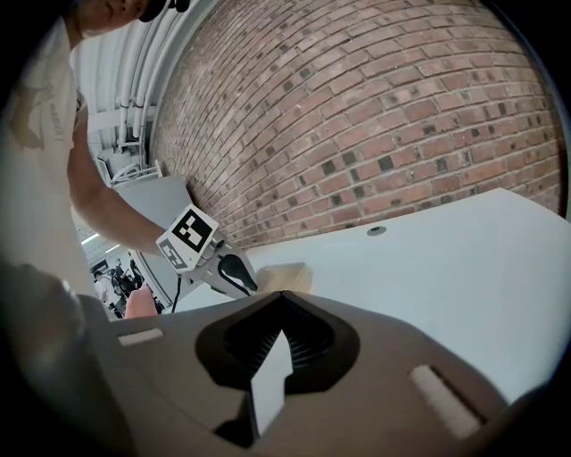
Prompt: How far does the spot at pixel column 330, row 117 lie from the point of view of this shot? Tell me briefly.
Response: 355 mm or so.

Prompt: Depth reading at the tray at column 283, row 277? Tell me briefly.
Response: Around 297 mm.

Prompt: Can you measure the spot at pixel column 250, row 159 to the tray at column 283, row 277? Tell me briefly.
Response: Estimated: 538 mm.

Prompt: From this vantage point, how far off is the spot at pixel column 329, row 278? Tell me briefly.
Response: 280 mm, roughly.

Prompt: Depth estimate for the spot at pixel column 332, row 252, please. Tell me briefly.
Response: The spot at pixel column 332, row 252 sits about 376 mm away.

